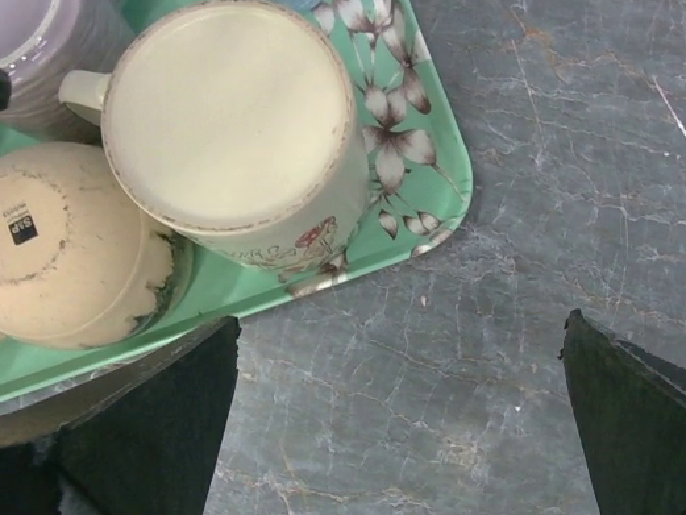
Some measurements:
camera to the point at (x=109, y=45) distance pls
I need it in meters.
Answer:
~0.31 m
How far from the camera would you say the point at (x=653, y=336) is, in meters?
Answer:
~0.30 m
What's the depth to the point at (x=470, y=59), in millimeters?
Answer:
~345 mm
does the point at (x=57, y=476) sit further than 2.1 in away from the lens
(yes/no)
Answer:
yes
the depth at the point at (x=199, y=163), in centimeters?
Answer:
~23 cm
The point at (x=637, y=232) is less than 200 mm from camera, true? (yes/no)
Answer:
no
